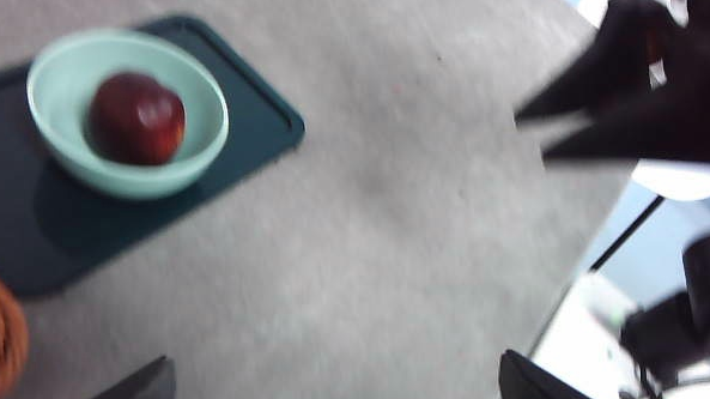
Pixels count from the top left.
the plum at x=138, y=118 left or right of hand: left
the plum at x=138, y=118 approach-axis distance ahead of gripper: 251 mm
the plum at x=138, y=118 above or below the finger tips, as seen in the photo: above
